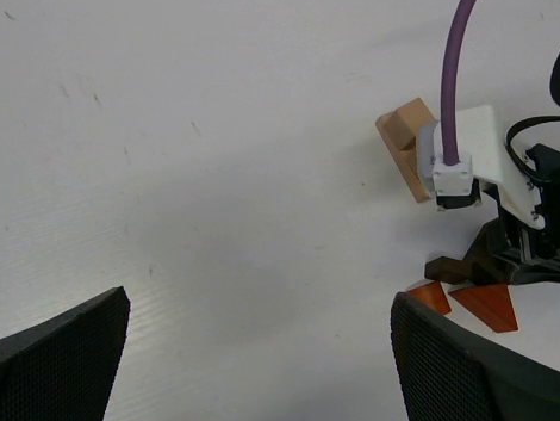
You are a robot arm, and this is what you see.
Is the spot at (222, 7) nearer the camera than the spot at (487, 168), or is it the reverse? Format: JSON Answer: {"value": "spot at (487, 168)"}
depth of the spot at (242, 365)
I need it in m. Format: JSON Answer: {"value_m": 0.36}
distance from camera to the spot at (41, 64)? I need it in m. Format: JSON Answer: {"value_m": 0.41}
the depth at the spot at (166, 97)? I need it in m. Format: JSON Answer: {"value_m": 0.42}
